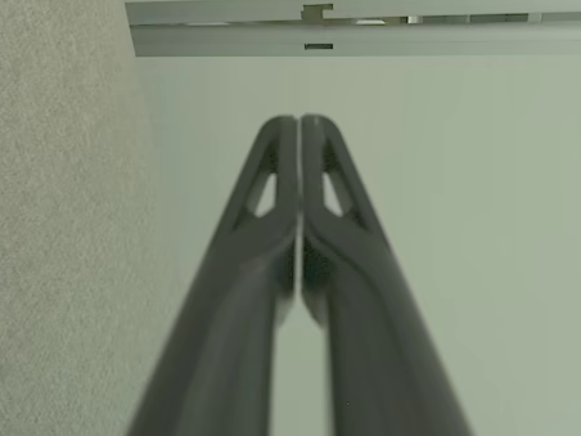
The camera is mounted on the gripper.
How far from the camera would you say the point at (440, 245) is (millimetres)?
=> ~900 millimetres
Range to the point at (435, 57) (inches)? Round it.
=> ~28 inches
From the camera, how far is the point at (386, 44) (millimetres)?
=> ~722 millimetres
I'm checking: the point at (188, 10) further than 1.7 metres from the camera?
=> no
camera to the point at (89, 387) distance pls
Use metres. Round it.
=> ~0.36 metres
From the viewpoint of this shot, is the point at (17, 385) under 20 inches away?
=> yes
